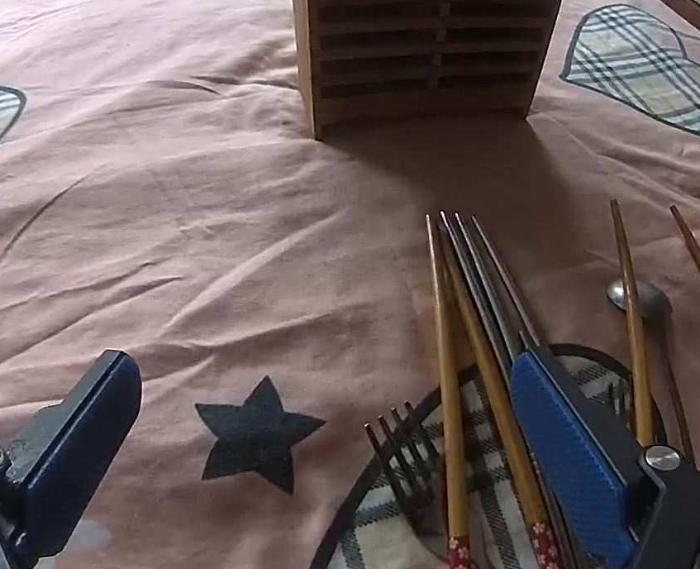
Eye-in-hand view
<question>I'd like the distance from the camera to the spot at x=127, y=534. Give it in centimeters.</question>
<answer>~15.4 cm</answer>
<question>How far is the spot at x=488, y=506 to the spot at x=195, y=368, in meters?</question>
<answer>~0.123 m</answer>
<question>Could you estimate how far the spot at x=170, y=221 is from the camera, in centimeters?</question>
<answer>~23.6 cm</answer>
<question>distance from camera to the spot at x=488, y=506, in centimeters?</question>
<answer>~17.2 cm</answer>
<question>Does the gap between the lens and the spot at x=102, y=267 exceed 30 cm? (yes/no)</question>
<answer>No</answer>
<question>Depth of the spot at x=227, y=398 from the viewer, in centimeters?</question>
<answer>~18.7 cm</answer>
